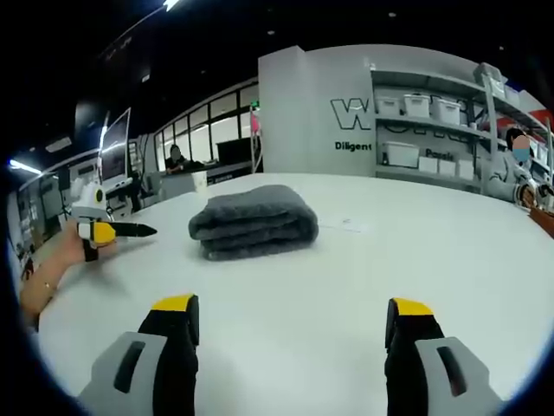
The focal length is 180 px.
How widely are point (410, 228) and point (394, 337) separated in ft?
0.991

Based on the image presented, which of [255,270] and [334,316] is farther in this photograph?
[255,270]

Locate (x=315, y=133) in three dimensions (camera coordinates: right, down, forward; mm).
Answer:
(407, -1203, 2436)

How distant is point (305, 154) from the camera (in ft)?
8.566

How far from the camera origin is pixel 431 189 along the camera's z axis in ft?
2.017

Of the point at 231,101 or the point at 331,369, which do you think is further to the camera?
the point at 231,101

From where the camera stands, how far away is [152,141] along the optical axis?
5020 mm

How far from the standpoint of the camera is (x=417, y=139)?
70.86 inches

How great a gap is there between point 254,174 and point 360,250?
933 mm

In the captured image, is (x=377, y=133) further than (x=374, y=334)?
Yes

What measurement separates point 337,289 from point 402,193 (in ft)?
1.744

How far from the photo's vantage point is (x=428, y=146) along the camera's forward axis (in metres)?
1.750

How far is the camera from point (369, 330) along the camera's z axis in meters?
0.124

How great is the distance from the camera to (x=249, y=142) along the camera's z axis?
10.313 feet

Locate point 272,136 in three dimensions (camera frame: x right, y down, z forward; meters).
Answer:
(-0.235, -1.241, 2.657)

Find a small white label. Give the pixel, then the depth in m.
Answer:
(351, 227), 0.326 m

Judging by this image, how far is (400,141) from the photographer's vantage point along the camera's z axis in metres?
1.939

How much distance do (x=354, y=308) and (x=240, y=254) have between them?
0.537 ft
